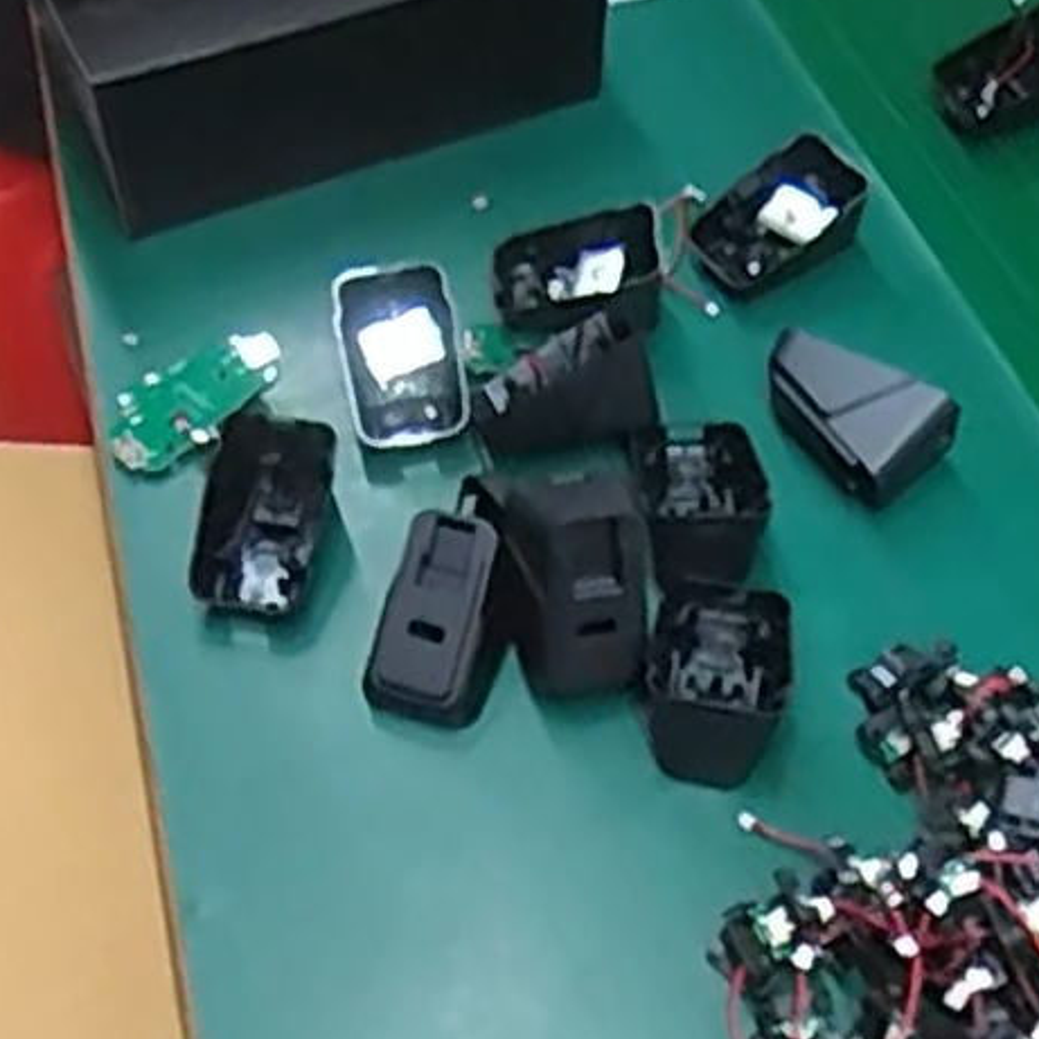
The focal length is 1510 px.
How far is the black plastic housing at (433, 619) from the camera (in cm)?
51.2
